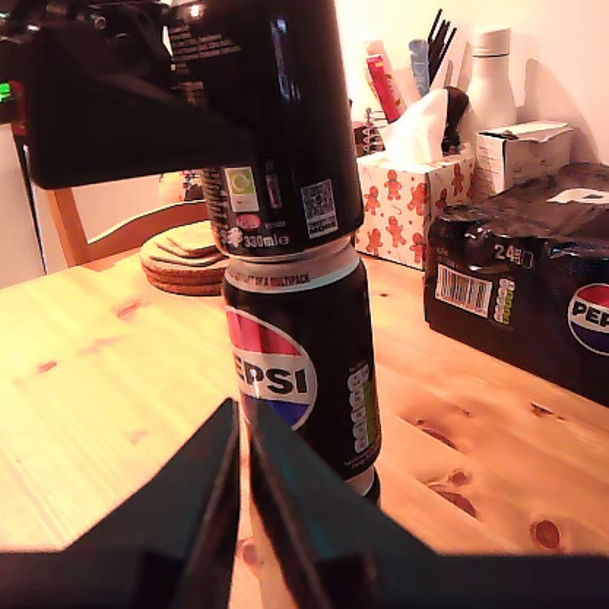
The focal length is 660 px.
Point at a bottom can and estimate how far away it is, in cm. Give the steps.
Position in the image: (300, 326)
Opposite edges: (239, 381), (374, 364)
Size in the image = √((374 − 239)² + (381 − 364)²) = 136 px
Physical size ≈ 6.1 cm
Distance = focal length × physical size ÷ size in the image = 660 × 6.1 ÷ 136 = 29.6 cm
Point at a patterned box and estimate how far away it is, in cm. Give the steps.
Position in the image: (403, 194)
Opposite edges: (412, 266), (416, 165)
Size in the image = √((416 − 412)² + (266 − 165)²) = 101 px
Physical size ≈ 12.4 cm
Distance = focal length × physical size ÷ size in the image = 660 × 12.4 ÷ 101 = 81.0 cm
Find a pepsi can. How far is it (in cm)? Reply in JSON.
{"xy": [254, 38], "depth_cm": 22.7}
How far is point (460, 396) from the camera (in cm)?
56.2
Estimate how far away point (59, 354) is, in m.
0.705
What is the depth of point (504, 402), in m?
0.550
